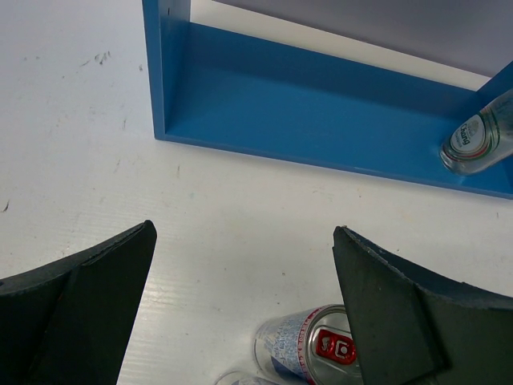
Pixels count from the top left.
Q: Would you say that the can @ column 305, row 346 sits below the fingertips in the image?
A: yes
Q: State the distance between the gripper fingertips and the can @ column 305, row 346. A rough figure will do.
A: around 8 centimeters
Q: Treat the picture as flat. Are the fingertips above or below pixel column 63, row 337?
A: above
